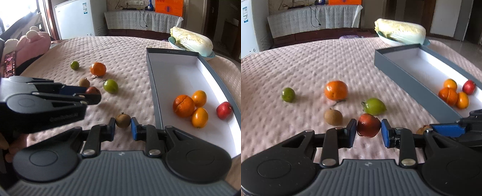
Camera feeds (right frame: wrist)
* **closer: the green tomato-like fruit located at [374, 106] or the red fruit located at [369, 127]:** red fruit
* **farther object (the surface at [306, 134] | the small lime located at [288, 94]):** small lime located at [288, 94]
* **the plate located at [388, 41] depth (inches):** 15.9
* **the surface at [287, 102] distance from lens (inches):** 8.9
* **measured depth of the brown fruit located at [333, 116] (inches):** 7.5
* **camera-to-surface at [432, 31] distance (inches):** 89.0
